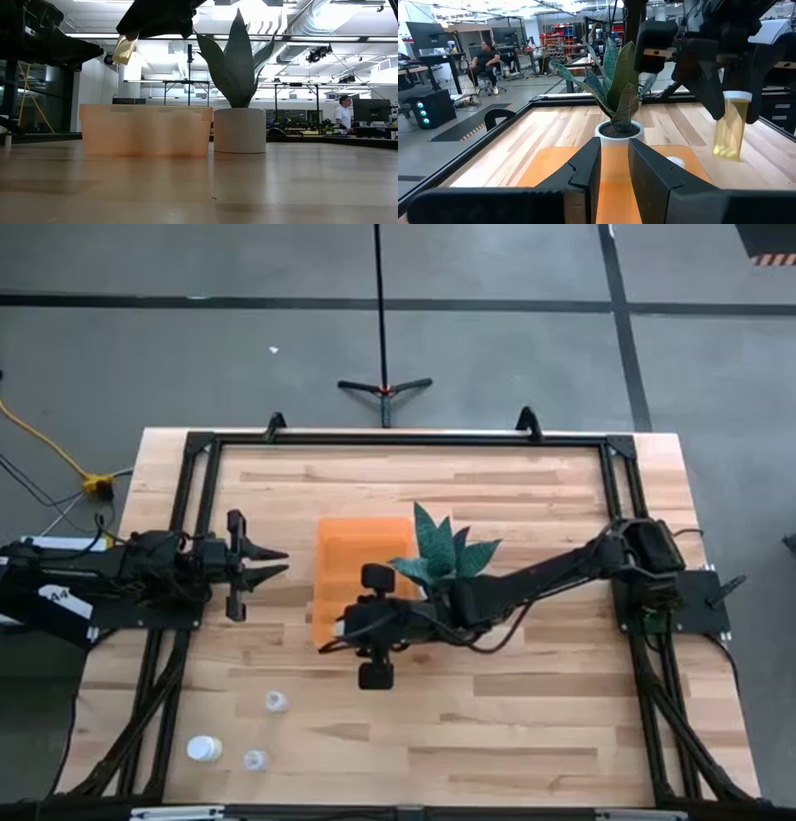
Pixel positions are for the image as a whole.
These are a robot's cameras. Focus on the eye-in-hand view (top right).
How far apart, point to point, are the spot at x=609, y=67 and the small translucent pill bottle seen at x=729, y=127? Answer in cm. Round it. 22 centimetres
Is it the small translucent pill bottle seen at x=729, y=127 or the spot at x=692, y=74 that's closer to the camera? the small translucent pill bottle seen at x=729, y=127
How far away from the viewer does the spot at x=474, y=95 sit? Answer in cm. Round it. 408 centimetres
How far back from the lens is the spot at x=415, y=175? Answer in cm. Round it. 194 centimetres
Which object has the greater depth, the spot at x=547, y=37 or the spot at x=614, y=112? the spot at x=547, y=37
Next, the distance between the spot at x=614, y=112 and the spot at x=415, y=175. Answer in cm. Round it. 247 centimetres
Can you tell how far the spot at x=609, y=67 is from the camera? Answer in cm. Round it. 36 centimetres
